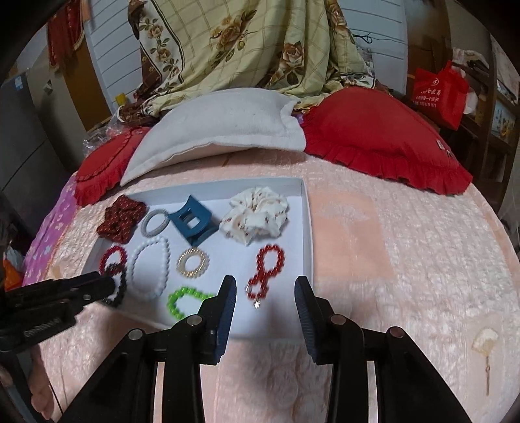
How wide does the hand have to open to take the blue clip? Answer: Roughly 4.7 cm
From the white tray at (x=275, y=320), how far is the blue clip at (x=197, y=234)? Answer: Roughly 14.6 cm
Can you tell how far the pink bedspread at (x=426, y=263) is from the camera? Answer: Roughly 18.5 cm
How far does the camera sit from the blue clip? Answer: Roughly 25.2 cm
